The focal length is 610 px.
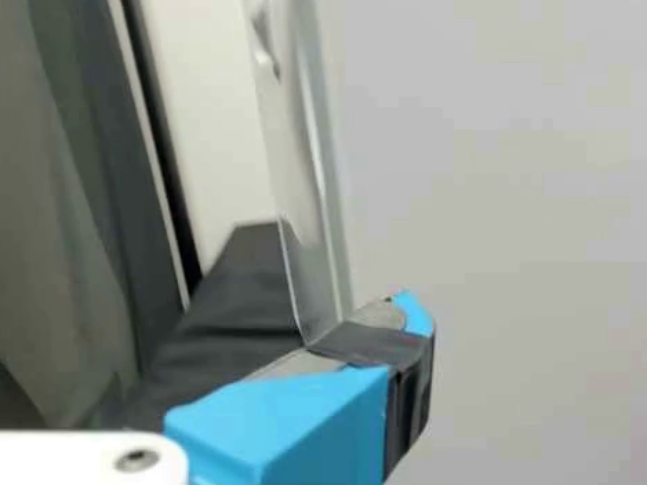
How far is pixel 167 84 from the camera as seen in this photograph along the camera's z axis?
1.258 m

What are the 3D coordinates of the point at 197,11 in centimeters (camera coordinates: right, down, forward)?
(-24.2, -44.5, 119.3)

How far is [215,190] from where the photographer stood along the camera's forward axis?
4.352ft

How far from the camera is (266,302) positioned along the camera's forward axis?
0.643 metres

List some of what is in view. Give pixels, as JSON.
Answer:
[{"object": "pale wall", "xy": [570, 185]}]

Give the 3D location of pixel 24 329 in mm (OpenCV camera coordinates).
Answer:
(-479, 140, 993)

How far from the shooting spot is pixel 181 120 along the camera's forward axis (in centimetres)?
128.2

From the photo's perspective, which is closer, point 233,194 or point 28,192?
point 28,192

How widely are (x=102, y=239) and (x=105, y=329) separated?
17.0 cm

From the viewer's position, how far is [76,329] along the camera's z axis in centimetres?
108.5

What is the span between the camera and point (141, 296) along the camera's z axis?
1.261 meters

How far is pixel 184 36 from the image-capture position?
1.215 metres

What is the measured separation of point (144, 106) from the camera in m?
1.265

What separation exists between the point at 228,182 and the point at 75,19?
1.382ft

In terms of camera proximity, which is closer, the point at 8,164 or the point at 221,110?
the point at 8,164

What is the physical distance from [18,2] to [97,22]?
0.192 metres

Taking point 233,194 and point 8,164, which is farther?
point 233,194

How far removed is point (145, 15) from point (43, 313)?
605 millimetres
